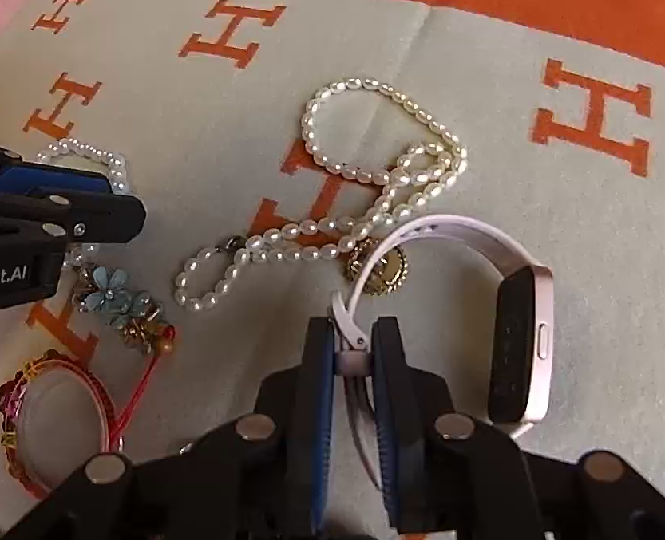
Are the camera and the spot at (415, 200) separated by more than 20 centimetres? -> nope
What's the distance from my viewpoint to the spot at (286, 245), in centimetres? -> 16.9 centimetres
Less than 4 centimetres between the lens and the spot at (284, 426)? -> nope
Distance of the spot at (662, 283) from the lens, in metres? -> 0.133 metres
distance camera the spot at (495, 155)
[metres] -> 0.163 metres
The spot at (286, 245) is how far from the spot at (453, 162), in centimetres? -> 6.5 centimetres
